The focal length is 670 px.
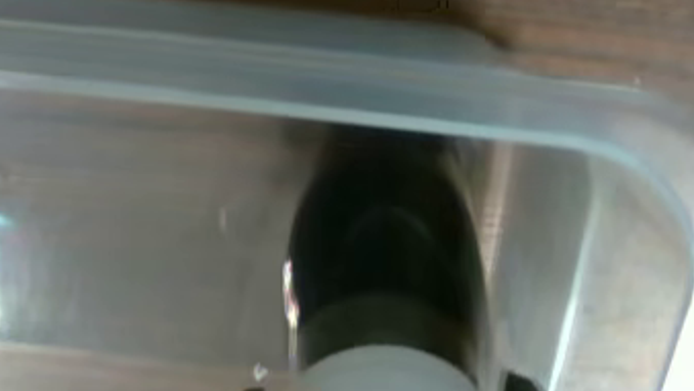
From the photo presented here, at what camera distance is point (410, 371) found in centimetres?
7.8

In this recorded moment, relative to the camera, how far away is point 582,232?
0.18 meters

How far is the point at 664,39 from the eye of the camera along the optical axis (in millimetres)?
164

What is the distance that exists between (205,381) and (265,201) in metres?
0.07

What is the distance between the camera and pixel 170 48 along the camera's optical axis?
172 mm

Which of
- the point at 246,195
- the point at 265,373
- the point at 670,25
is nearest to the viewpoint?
the point at 670,25

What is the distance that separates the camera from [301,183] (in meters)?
0.18

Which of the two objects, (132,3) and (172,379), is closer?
(132,3)

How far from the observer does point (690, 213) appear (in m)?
0.18

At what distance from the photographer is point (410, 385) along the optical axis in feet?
0.25

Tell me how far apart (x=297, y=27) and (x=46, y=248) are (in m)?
0.10

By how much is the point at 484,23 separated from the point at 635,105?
0.148 feet

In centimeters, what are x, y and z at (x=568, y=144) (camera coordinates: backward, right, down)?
(-16.4, 5.5, -1.3)

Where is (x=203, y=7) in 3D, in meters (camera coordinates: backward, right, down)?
(-0.169, -0.037, -0.048)

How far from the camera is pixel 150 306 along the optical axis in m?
0.21

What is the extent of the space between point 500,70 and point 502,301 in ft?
0.22

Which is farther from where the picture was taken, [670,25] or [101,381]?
[101,381]

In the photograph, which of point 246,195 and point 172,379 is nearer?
point 246,195

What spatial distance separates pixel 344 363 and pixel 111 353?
0.16m

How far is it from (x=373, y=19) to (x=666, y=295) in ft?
0.37

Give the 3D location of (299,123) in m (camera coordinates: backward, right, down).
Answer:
(-0.175, -0.012, -0.019)

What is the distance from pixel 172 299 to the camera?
0.672 ft

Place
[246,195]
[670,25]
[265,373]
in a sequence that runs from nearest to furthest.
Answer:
[670,25] → [246,195] → [265,373]
